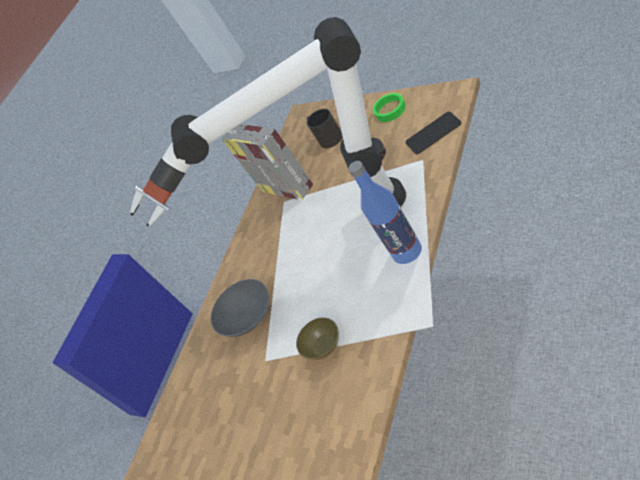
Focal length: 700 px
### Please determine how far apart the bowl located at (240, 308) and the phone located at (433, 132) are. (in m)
0.68 m.

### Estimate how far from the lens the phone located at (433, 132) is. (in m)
1.84 m.

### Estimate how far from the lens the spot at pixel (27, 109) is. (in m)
5.47 m.

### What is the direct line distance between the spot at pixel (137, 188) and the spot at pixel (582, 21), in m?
2.42 m.

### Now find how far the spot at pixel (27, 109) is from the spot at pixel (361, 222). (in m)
4.52 m.

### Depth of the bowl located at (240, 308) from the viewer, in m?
1.77 m.

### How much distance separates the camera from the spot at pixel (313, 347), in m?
1.59 m.

